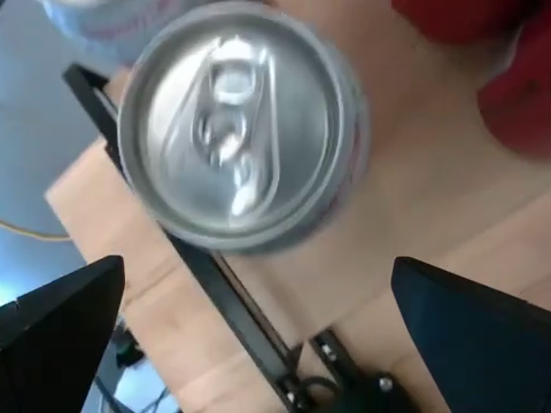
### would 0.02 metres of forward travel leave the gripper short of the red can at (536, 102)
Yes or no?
Yes

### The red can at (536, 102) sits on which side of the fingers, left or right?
Right!

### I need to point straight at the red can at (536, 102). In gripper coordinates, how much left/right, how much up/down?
0.092 metres right, 0.047 metres up

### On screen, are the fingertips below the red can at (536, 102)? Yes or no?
Yes

